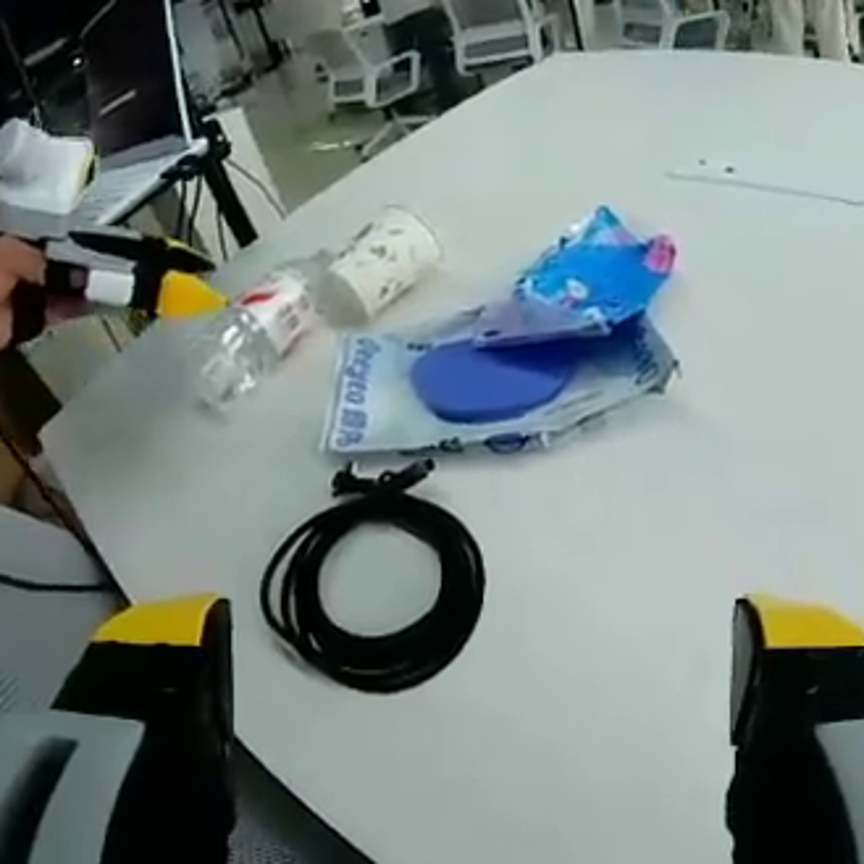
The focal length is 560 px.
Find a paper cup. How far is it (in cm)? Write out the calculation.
Pixel: (392, 256)
Endpoints: (352, 243), (398, 296)
Apparent span = √((398 - 352)² + (296 - 243)²) = 70 px
Real span ≈ 5.6 cm
Distance from the camera = focal length · real span / apparent span = 560 · 5.6 / 70 = 44.8 cm
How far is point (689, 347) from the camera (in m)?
0.33
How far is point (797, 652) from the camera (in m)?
0.07
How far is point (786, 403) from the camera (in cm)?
27.0
